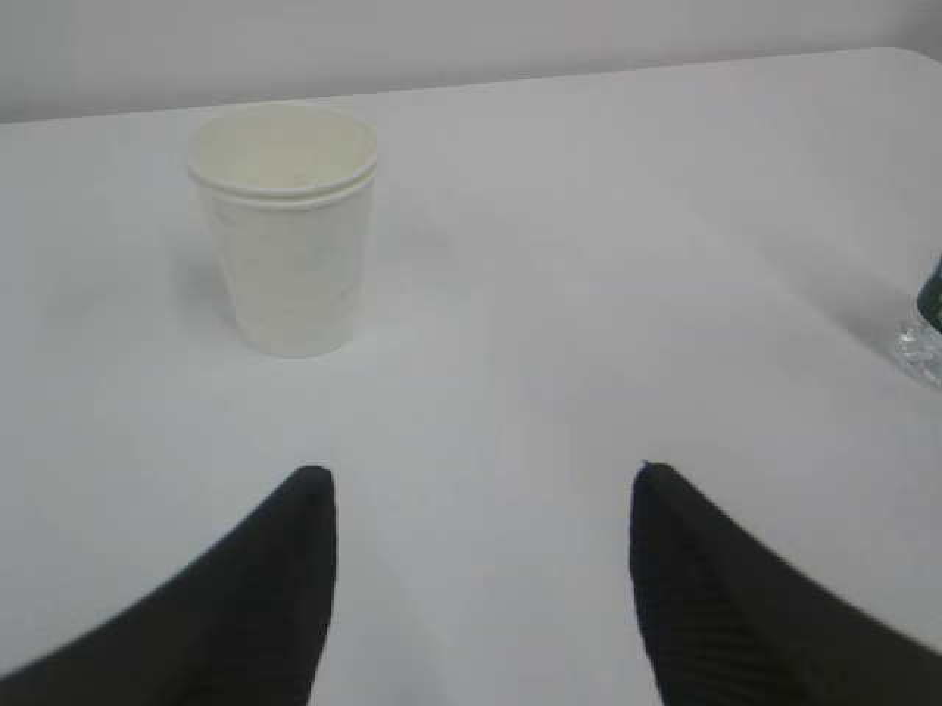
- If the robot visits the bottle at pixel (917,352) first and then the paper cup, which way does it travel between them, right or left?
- Left.
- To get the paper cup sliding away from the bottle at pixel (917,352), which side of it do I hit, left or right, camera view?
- Right.
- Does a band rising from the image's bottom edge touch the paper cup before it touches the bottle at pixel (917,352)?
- No.
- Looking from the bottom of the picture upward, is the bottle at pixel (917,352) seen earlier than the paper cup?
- Yes.
